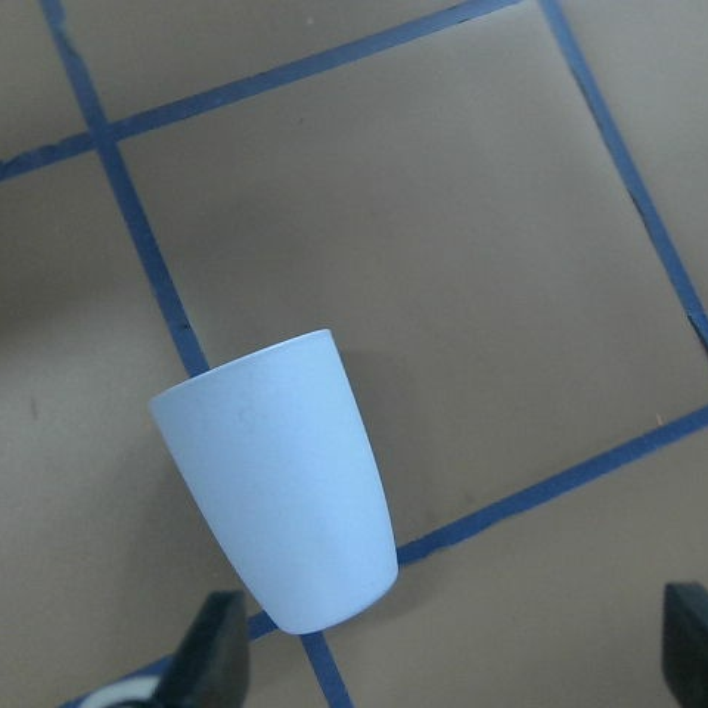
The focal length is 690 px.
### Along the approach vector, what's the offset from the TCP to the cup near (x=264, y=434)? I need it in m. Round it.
0.09 m.

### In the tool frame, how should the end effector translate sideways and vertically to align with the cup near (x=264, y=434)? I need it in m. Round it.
0.06 m to the left, then 0.02 m up.

